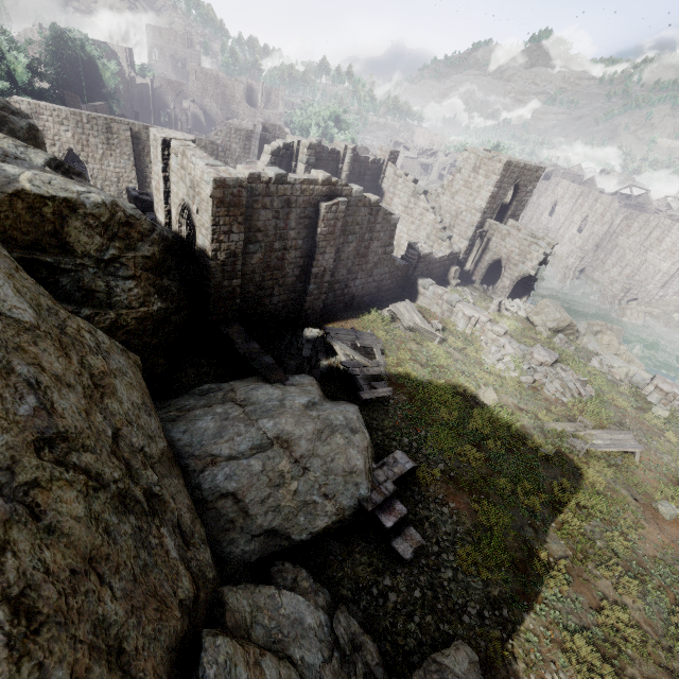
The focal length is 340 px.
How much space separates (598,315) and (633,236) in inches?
557

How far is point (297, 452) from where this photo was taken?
9719 mm

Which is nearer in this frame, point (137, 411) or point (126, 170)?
point (137, 411)

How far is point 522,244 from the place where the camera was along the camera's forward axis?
89.2 feet

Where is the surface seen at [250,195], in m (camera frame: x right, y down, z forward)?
(-3.34, -5.41, 12.78)

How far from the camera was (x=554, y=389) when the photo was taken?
17.7 m

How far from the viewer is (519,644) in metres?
8.14

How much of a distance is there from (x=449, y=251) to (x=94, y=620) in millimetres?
25980

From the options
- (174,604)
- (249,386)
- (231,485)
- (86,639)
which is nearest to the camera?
(86,639)

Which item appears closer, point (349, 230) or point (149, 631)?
point (149, 631)

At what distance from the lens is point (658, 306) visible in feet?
134

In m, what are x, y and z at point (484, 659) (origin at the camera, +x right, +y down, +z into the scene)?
(3.33, 7.35, 7.80)

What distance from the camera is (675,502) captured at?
12727mm

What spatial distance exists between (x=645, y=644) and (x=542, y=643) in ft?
9.57

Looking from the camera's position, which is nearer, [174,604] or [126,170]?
[174,604]

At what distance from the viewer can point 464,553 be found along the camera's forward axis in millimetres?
9508

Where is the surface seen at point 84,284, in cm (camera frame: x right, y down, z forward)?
(-690, -148, 919)

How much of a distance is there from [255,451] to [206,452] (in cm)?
130

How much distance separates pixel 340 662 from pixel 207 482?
189 inches

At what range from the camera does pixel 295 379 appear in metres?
13.2

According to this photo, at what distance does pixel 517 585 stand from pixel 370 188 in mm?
28492

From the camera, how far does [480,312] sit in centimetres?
2130

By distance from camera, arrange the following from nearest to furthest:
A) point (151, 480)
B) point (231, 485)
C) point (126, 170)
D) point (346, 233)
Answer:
point (151, 480), point (231, 485), point (346, 233), point (126, 170)
